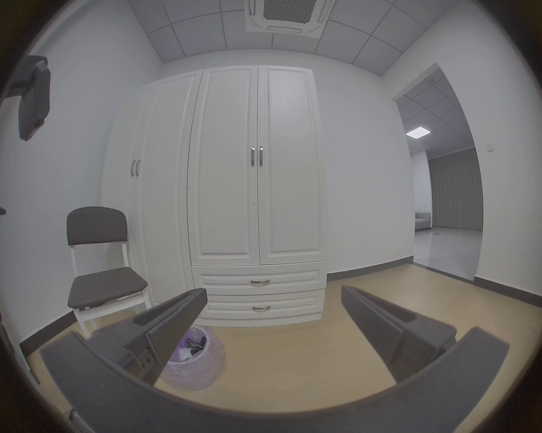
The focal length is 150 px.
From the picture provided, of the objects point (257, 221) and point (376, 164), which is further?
point (376, 164)

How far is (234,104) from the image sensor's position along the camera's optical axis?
2.425 ft

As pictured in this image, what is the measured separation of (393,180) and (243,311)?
6.773 feet

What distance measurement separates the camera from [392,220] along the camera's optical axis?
4.780 ft

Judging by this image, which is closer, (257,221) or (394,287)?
(257,221)

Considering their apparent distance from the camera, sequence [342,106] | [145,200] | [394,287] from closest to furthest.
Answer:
[145,200], [394,287], [342,106]

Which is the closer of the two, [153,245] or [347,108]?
[153,245]

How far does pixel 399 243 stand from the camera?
148.1 centimetres

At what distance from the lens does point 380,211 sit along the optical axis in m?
1.433

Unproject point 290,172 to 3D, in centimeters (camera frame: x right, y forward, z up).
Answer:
(10.7, 78.5, 24.4)

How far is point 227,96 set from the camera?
0.733 meters

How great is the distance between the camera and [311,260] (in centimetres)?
81.3

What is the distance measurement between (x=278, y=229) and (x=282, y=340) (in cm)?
65.4

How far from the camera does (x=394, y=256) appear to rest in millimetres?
1478

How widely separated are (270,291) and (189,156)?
90.7 centimetres

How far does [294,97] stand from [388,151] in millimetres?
1454

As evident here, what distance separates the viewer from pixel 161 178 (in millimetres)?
726

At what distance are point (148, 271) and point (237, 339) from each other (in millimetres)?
701

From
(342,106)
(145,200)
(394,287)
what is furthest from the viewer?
(342,106)

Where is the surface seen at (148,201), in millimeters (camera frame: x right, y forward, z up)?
(-738, 724, 96)

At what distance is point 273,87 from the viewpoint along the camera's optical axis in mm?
750

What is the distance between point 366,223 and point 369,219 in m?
0.056

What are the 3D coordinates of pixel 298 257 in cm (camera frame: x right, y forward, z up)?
(15.8, 80.7, -23.1)
